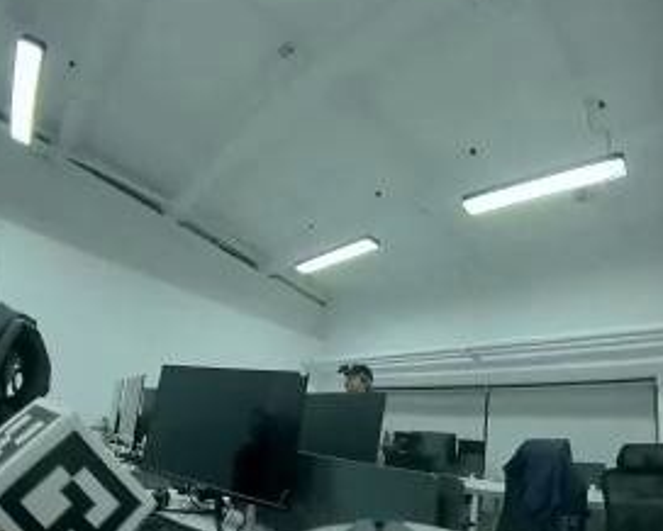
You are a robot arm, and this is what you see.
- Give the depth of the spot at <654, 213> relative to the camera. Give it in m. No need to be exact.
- 2.7 meters
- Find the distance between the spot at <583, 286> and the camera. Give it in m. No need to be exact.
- 3.1 meters
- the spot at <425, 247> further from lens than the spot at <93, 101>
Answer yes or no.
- yes
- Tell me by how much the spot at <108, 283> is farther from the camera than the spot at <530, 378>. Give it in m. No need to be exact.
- 0.8 meters
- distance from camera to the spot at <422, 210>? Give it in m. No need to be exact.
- 3.8 meters
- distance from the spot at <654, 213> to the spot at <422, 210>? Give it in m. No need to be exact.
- 2.2 meters
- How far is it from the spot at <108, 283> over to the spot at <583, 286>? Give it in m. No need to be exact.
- 5.1 meters
